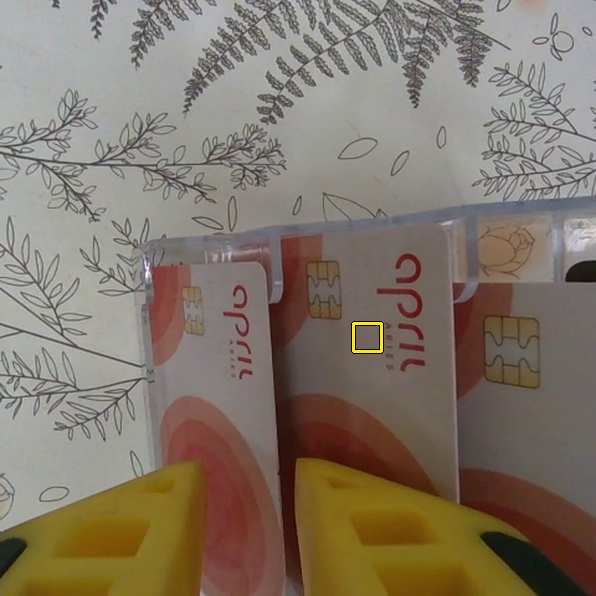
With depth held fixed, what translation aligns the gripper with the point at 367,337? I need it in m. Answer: right: 0.021 / up: 0.029
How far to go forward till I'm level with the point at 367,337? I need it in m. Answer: 0.006
